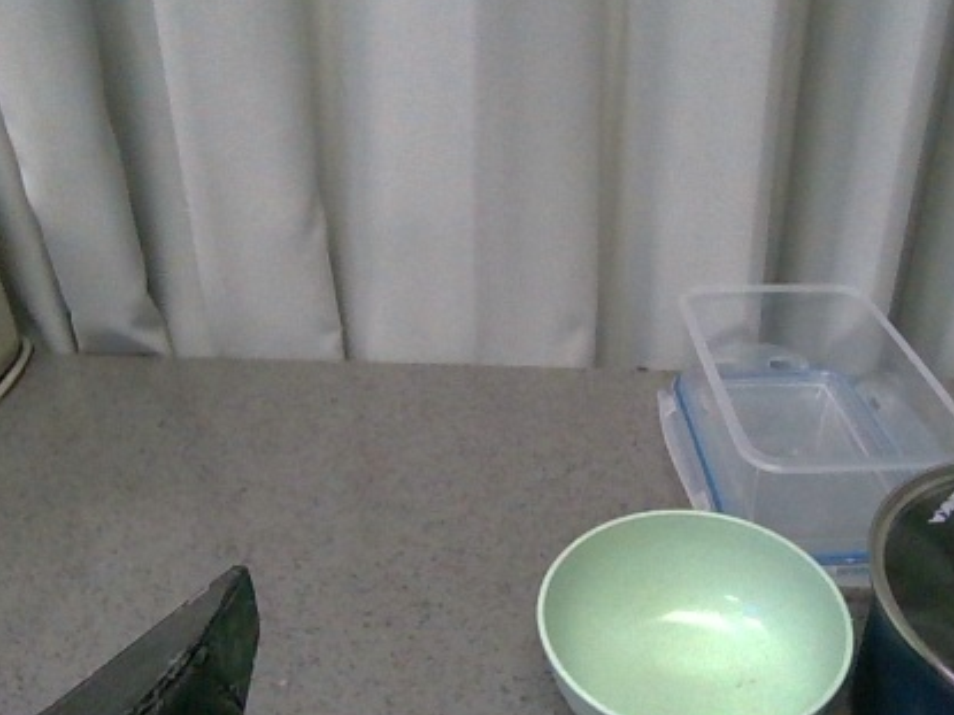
From the gripper's perspective, how far above or below its aim is the green bowl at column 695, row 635?
Answer: 0.255 metres down
sideways offset the green bowl vs gripper
Answer: 0.065 metres right
What's the forward offset of the green bowl from the fingertips along the tool axis?
Answer: 0.245 metres
